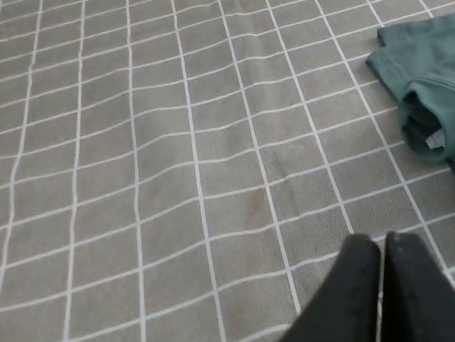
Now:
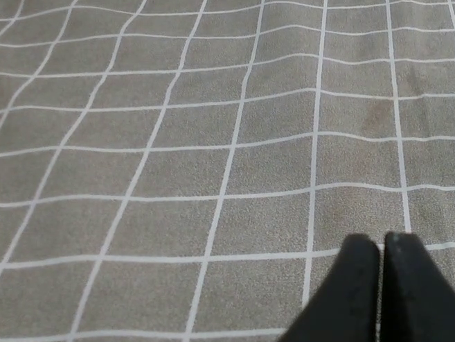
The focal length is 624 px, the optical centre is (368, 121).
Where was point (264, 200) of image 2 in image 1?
[179, 311]
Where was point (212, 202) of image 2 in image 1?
[136, 326]
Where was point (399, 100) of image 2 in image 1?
[269, 186]
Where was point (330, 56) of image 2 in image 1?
[204, 158]
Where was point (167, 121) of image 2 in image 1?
[78, 258]
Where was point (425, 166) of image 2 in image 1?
[301, 243]
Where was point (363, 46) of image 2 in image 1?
[230, 140]
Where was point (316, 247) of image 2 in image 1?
[228, 341]
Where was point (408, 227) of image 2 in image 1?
[296, 303]
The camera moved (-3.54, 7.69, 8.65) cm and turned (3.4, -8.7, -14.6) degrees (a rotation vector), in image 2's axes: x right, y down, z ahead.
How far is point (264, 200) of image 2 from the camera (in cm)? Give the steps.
In image 1: (179, 311)
Lens distortion: small
With the camera's turn undone = (179, 311) rotated by (-3.4, 8.7, 14.6) degrees = (230, 302)
Shift in y = 302 - 200 = 102 px
Pixels from centre = 302 - 121 = 181 px
Depth = (focal length * move down - pixels from centre * move ahead) / shift = (624 * 7.69 - 181 * 8.65) / 102 = (4798.56 - 1565.65) / 102 = 3232.91 / 102 = 31.7 cm
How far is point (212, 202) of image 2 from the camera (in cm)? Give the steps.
In image 1: (136, 326)
Lens distortion: small
With the camera's turn undone = (136, 326) rotated by (-3.4, 8.7, 14.6) degrees = (188, 304)
Shift in y = 304 - 202 = 102 px
Pixels from centre = 304 - 121 = 183 px
Depth = (focal length * move down - pixels from centre * move ahead) / shift = (624 * 7.69 - 183 * 8.65) / 102 = (4798.56 - 1582.95) / 102 = 3215.61 / 102 = 31.5 cm
